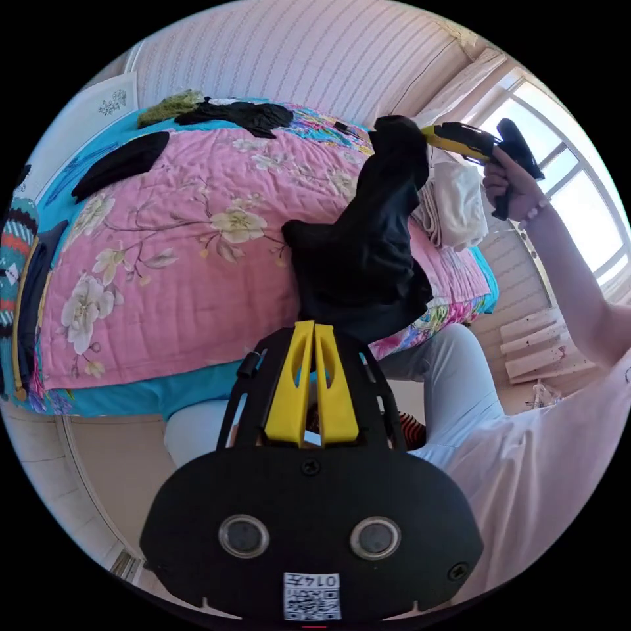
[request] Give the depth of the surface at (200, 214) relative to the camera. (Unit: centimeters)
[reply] 28.3 cm
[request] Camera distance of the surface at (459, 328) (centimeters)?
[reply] 53.3 cm
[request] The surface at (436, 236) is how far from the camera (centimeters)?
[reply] 57.9 cm
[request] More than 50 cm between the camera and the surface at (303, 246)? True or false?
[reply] False
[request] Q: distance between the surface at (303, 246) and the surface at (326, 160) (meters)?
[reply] 0.560 m
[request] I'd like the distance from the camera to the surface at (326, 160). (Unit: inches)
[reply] 22.0 in
